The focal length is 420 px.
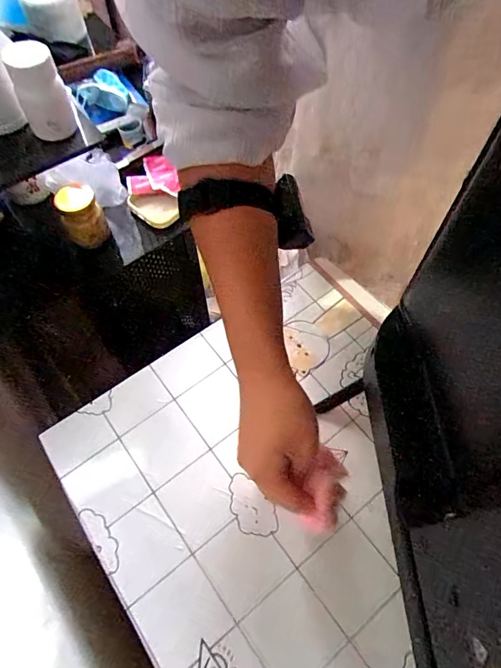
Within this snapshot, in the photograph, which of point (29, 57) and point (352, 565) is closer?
point (29, 57)

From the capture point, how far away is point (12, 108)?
355 millimetres

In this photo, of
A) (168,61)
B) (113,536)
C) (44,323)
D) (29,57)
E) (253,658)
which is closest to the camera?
(168,61)

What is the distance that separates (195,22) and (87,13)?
2.738 ft

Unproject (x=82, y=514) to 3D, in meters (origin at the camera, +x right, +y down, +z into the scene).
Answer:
(-0.184, 0.197, 0.465)

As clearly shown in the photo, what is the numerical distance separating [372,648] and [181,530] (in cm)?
21.6

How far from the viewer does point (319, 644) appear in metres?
0.41

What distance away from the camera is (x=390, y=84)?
1.418 feet

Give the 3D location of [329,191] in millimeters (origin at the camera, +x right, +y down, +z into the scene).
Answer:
(110, -197, 587)

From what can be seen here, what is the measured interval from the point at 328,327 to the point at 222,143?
0.993ft

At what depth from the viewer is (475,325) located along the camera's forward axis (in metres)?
0.36

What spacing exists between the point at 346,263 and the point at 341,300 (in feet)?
0.44

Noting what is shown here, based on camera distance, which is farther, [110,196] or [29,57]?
[110,196]

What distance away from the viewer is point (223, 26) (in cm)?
25.9

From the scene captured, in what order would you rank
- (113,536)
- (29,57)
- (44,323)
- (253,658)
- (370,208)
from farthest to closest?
(44,323)
(370,208)
(113,536)
(253,658)
(29,57)

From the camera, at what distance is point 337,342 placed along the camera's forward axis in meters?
0.56

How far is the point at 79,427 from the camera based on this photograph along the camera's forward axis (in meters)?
0.51

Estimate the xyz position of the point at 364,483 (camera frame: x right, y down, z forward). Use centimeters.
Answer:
(12.8, 16.8, 47.6)

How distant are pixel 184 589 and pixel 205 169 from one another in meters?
0.40

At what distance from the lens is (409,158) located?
18.67 inches

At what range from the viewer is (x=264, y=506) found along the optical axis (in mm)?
465

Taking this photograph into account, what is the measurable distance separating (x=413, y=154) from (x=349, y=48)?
0.13 m

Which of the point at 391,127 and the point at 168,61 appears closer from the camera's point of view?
the point at 168,61
